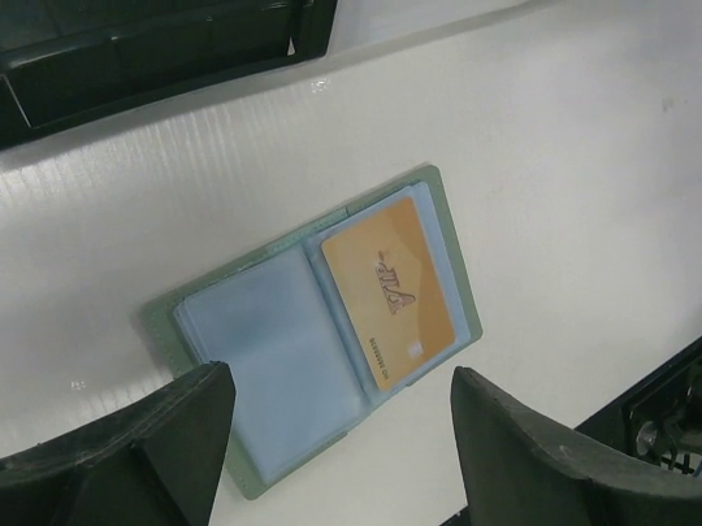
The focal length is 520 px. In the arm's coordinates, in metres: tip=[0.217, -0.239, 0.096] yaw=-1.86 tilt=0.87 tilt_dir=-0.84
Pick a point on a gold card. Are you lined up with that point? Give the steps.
Gold card: pixel (389, 292)
Spot straight below the gripper: (228, 309)
Gap right in the picture ~ 0.081 m
Gap up in the picture ~ 0.002 m
Picture right, in the arm's axes = (cos(yaw), sin(yaw)) = (cos(-1.86), sin(-1.86)) = (-0.285, -0.958)
Picture up, in the arm's axes = (-sin(yaw), cos(yaw)) = (0.958, -0.285)
Move = gap right * picture right + gap up * picture up = 0.081 * (-0.285, -0.958) + 0.002 * (0.958, -0.285) = (-0.021, -0.078) m
Goal = tip + move = (0.217, -0.239) + (-0.021, -0.078) = (0.196, -0.317) m
Length of the move = sqrt((-0.021)**2 + (-0.078)**2) = 0.081 m
Lined up (within 0.02 m)? 0.081 >= 0.02, so no
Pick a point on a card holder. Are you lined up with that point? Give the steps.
Card holder: pixel (260, 351)
Spot straight below the gripper: (228, 309)
Gap right in the picture ~ 0.013 m
Gap up in the picture ~ -0.020 m
Picture right, in the arm's axes = (cos(yaw), sin(yaw)) = (cos(-1.86), sin(-1.86)) = (-0.285, -0.958)
Picture up, in the arm's axes = (-sin(yaw), cos(yaw)) = (0.958, -0.285)
Move = gap right * picture right + gap up * picture up = 0.013 * (-0.285, -0.958) + (-0.020) * (0.958, -0.285) = (-0.023, -0.007) m
Goal = tip + move = (0.217, -0.239) + (-0.023, -0.007) = (0.194, -0.246) m
Length of the move = sqrt((-0.023)**2 + (-0.007)**2) = 0.024 m
Lined up (within 0.02 m)? 0.024 >= 0.02, so no
